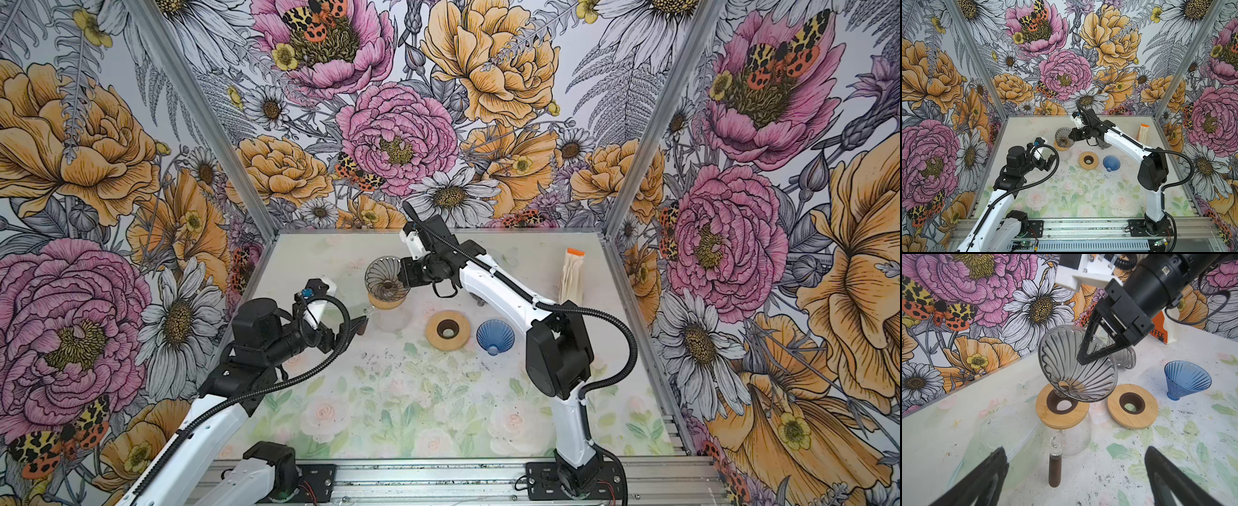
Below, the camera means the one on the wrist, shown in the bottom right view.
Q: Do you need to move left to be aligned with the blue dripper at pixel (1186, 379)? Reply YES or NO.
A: NO
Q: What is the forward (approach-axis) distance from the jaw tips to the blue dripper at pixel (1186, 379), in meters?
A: Looks like 0.257m.
